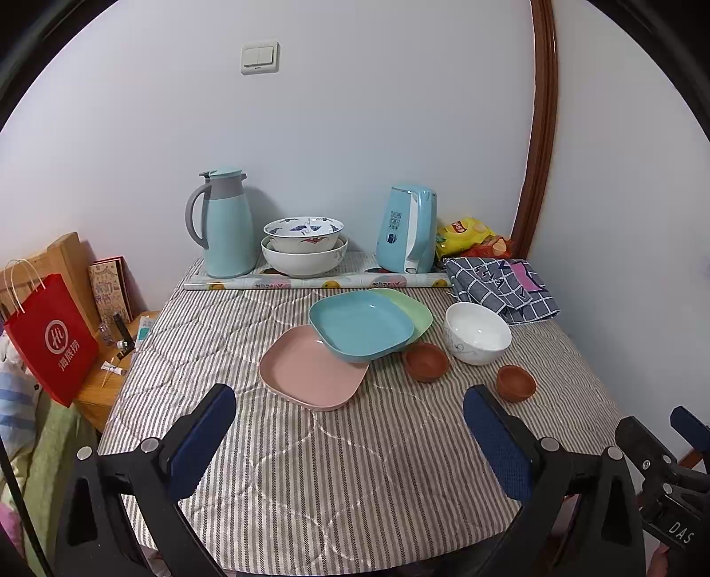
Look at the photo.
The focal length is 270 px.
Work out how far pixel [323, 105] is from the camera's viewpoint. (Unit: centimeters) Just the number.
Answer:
51.8
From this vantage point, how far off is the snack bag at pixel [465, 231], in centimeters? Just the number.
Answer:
66.3
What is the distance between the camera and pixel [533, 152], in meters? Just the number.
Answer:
0.597
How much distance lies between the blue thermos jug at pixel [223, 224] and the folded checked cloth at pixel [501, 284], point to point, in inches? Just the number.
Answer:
25.0
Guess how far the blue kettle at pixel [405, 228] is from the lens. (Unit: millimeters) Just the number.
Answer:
574
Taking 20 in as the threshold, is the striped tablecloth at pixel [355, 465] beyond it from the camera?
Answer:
no
